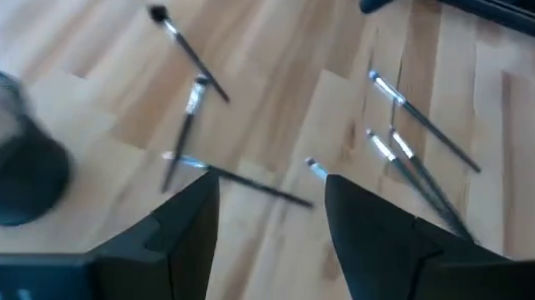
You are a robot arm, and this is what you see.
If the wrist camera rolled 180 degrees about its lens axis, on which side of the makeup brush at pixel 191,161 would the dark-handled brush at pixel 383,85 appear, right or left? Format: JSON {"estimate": "left"}
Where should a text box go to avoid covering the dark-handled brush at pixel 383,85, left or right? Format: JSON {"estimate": "left"}
